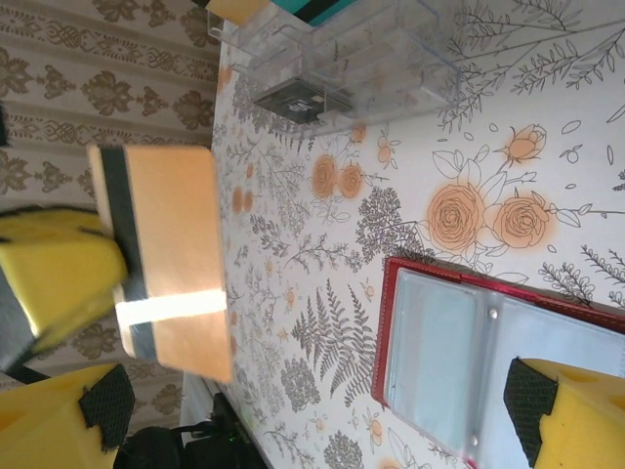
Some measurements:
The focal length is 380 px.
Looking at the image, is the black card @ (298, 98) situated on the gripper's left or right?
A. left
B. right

A

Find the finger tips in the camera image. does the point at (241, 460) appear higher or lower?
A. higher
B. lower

B

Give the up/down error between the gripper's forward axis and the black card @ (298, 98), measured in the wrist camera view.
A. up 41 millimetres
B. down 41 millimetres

A

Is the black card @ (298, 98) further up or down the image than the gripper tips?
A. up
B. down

A

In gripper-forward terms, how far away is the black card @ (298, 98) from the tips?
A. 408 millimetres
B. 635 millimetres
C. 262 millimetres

C

